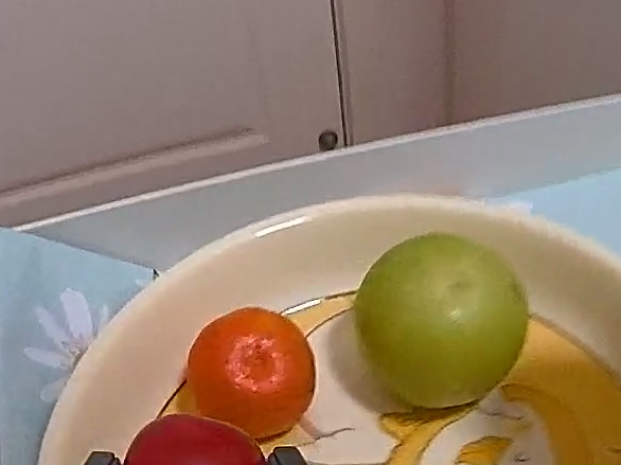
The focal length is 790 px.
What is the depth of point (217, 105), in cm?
125.4
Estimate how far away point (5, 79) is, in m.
1.162
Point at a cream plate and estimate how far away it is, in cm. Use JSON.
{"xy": [609, 388], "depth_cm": 22.5}
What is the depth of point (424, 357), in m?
0.213
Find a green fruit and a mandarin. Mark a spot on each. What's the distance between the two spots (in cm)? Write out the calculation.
Green fruit: pixel (441, 321), depth ≈ 21.0 cm
Mandarin: pixel (252, 371), depth ≈ 22.7 cm
Offset across the image ≈ 5.3 cm
Depth offset = 22.7 − 21.0 = 1.7 cm
Total distance = √(offset across the image² + depth offset²) = √(5.3² + 1.7²) = 5.6 cm
